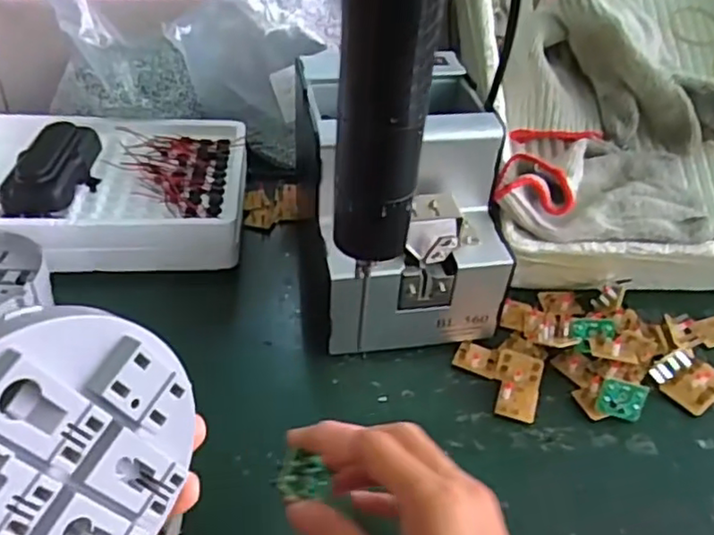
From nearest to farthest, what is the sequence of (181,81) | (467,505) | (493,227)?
(467,505) < (493,227) < (181,81)

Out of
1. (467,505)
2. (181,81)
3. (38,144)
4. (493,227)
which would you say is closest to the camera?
(467,505)

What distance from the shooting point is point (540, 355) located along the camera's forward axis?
457mm

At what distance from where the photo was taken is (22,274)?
1.465 ft

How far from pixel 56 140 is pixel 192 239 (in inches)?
5.81

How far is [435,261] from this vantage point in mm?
425

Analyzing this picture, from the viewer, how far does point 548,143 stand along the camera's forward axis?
1.849 feet

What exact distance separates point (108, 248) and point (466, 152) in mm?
270

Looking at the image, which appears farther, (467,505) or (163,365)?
(467,505)

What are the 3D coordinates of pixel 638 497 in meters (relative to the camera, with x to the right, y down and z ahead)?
(0.167, 0.137, 0.388)

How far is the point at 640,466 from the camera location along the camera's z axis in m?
0.40

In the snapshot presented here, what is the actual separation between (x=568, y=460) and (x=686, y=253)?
17.4 cm

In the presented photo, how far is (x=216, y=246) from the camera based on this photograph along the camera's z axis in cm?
50.0

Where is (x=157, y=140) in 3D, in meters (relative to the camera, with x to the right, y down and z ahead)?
(-0.175, -0.111, 0.574)

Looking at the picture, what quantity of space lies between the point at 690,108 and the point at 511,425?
309 millimetres

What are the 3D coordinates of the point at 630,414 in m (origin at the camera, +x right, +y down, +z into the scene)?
(0.178, 0.096, 0.425)

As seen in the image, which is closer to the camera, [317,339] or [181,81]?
[317,339]

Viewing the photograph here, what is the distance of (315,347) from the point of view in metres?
0.46

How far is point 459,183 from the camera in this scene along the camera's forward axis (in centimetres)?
45.6

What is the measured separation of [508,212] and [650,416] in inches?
6.52

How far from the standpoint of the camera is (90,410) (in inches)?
8.02

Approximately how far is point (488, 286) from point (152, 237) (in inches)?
9.81

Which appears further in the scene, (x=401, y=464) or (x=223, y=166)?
(x=223, y=166)
